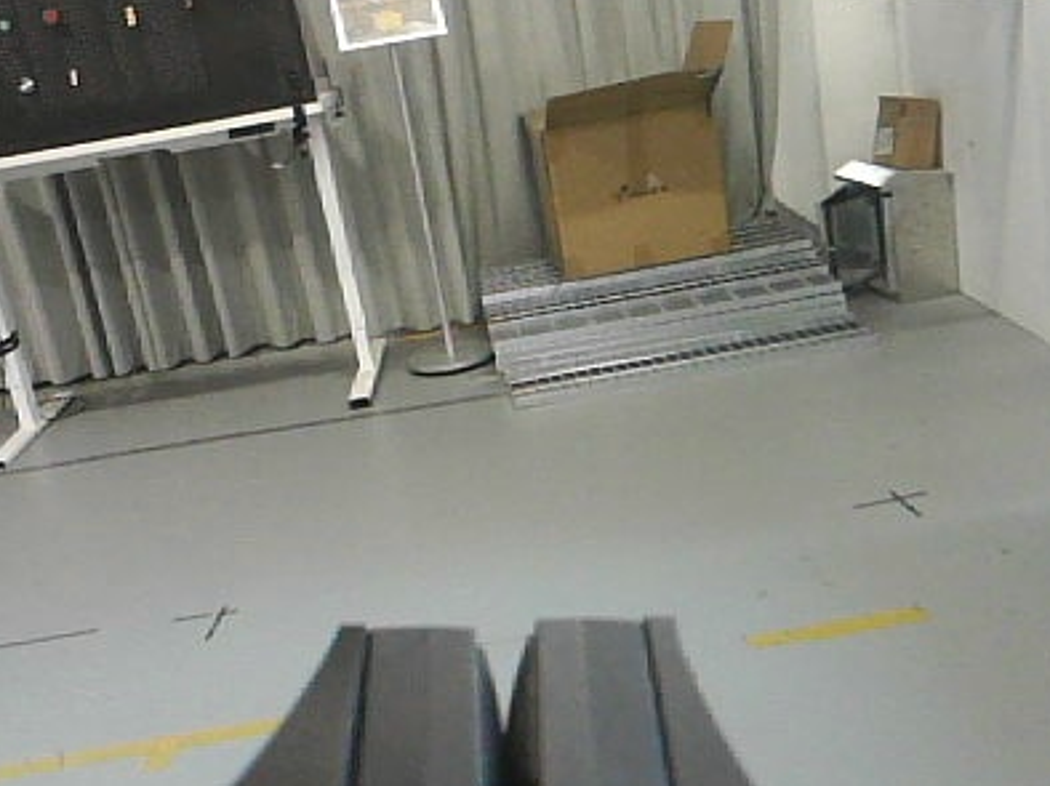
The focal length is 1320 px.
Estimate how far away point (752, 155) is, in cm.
426.9
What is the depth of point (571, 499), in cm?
275.4
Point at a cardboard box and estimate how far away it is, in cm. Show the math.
Pixel: (630, 150)
Opposite edges: (630, 81), (663, 262)
Size in pixels = √((663 − 630)² + (262 − 81)²) = 184 px
Actual size ≈ 53.2 cm
Depth = focal length × actual size / size in pixels = 1320 × 53.2 / 184 = 381.7 cm
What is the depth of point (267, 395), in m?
3.960
